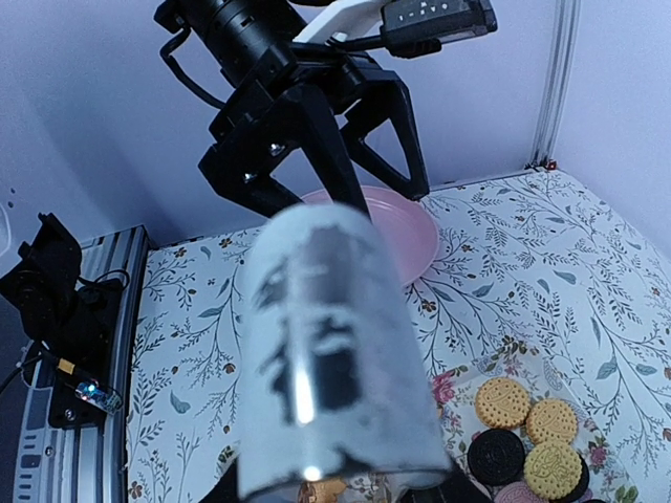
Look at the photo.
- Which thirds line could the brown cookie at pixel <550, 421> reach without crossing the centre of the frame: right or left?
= right
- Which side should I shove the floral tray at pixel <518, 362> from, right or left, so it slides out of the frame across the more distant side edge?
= right
